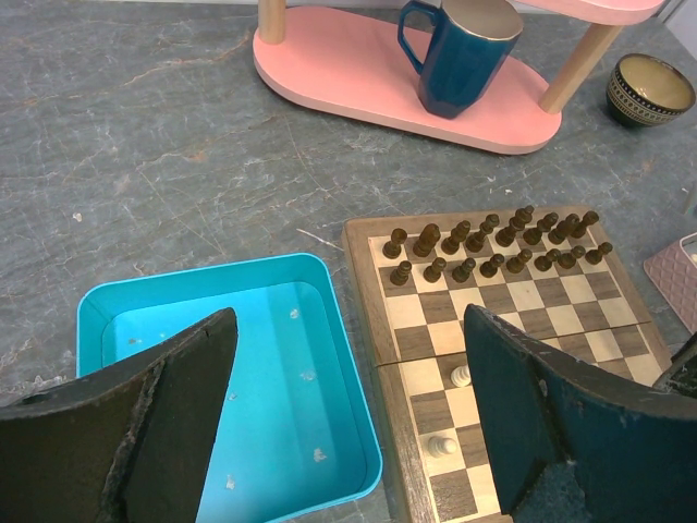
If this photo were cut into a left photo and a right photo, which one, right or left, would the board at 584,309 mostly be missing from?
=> Left
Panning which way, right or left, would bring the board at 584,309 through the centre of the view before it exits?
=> Right
